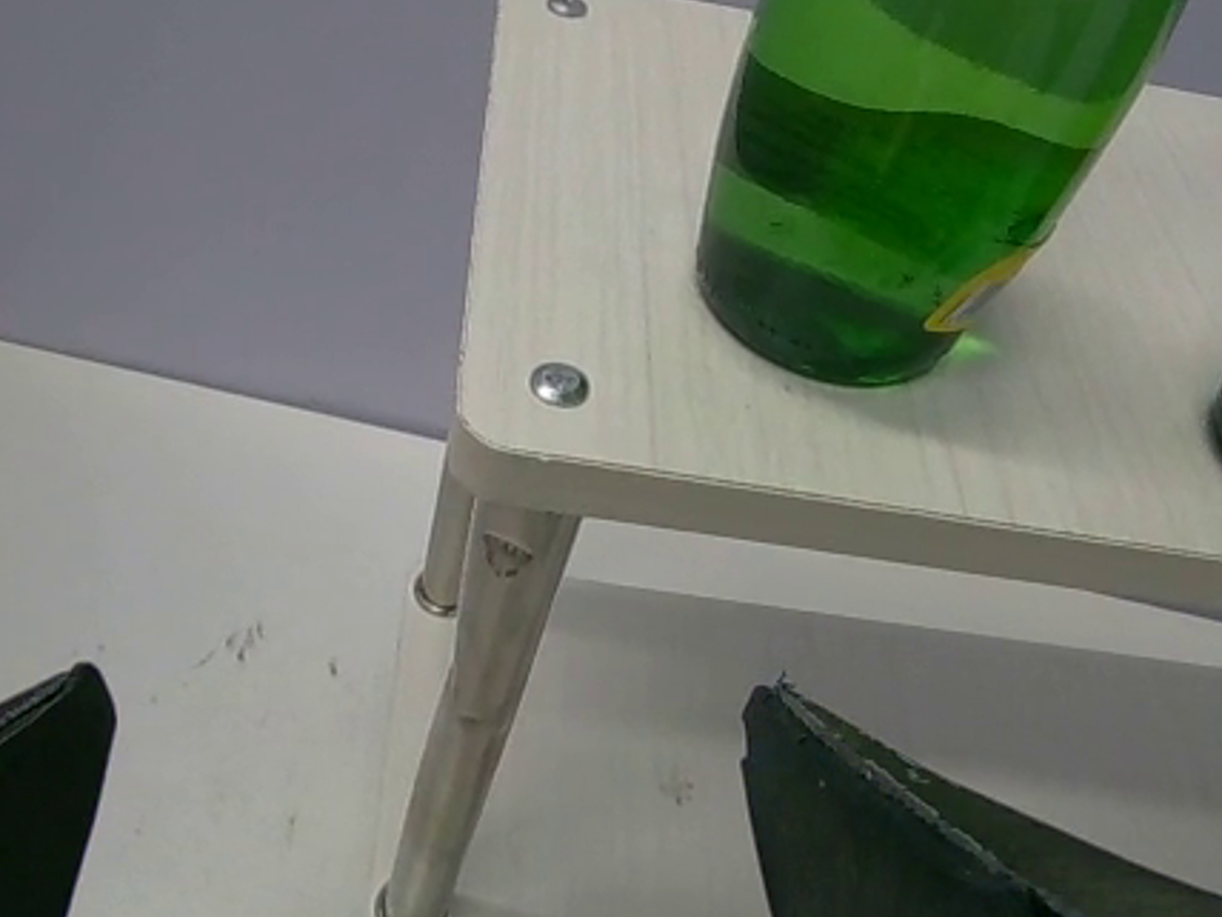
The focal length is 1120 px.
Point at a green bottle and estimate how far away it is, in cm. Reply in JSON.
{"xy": [957, 35], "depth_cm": 17.5}
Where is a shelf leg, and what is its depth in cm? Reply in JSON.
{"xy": [518, 544], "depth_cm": 24.3}
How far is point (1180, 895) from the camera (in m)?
0.081
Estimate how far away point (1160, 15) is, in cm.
17.3
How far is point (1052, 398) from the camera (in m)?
0.241
